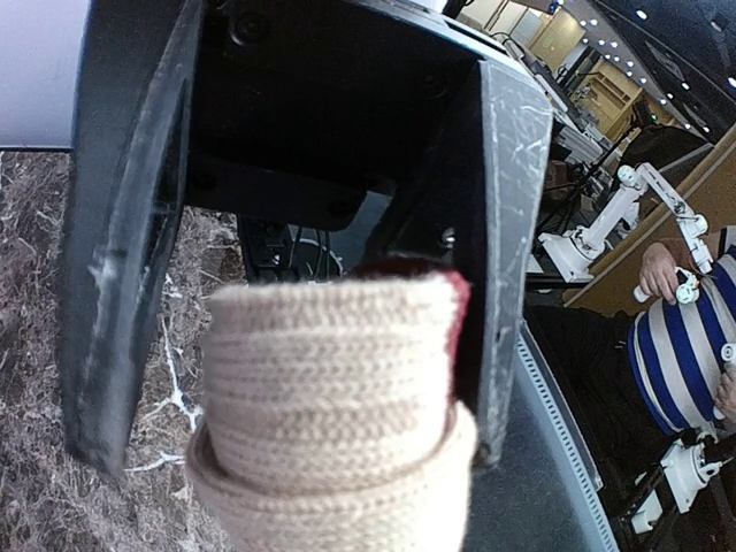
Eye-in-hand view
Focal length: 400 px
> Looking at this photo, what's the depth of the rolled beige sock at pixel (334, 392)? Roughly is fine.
46 mm
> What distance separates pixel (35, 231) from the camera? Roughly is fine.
401 mm
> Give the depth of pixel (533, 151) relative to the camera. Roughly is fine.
71 mm
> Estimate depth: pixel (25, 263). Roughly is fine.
371 mm
